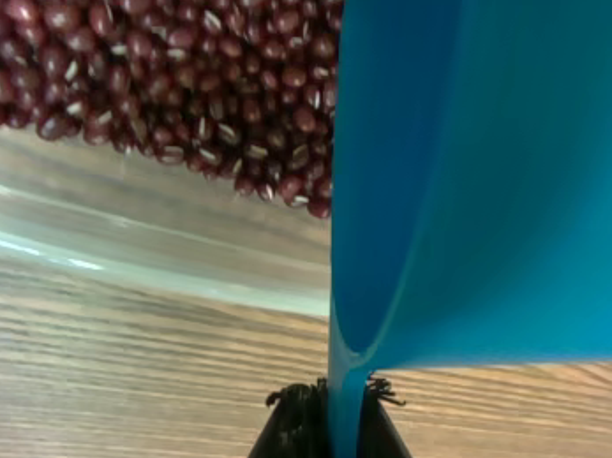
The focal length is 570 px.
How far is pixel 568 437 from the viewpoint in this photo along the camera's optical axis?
0.325 metres

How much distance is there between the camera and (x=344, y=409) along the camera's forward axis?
0.082m

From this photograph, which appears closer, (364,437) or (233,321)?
(364,437)

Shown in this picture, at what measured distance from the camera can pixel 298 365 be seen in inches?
9.75

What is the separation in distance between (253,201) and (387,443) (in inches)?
5.57

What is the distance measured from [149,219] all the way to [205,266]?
0.092 feet

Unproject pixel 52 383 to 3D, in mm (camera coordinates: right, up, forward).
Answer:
(-94, -57, 221)

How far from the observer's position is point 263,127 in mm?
157

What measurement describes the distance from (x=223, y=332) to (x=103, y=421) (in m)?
0.060

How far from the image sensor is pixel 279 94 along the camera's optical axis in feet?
0.500

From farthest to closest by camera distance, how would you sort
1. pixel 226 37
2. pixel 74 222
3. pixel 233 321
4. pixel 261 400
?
1. pixel 261 400
2. pixel 233 321
3. pixel 74 222
4. pixel 226 37

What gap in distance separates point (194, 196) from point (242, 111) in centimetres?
5.4

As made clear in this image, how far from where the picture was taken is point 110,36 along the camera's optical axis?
130mm

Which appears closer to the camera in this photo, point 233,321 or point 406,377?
point 233,321

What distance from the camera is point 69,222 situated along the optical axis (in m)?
0.193

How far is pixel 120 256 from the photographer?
8.01 inches

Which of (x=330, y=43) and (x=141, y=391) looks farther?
(x=141, y=391)

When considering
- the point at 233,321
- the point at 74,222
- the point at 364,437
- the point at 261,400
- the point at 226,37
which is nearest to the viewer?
the point at 364,437

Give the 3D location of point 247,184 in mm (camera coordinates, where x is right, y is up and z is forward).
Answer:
(-16, 13, 163)

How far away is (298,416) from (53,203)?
14.0cm

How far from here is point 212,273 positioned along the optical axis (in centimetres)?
21.5

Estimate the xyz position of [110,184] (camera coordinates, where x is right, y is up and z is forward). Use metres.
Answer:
(-0.063, 0.015, 0.190)
